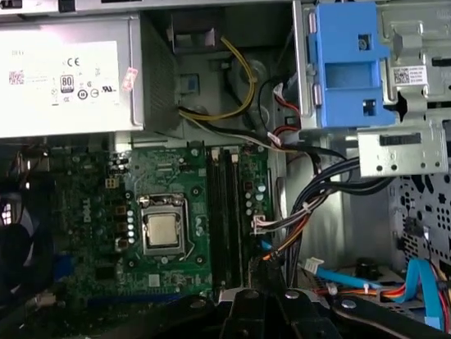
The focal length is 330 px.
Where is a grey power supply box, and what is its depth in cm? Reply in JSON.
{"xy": [76, 75], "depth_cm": 21.8}
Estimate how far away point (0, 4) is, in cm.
20.9
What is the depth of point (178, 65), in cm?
37.0
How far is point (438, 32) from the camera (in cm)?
22.0
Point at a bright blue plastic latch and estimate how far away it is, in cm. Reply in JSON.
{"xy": [346, 49], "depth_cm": 20.9}
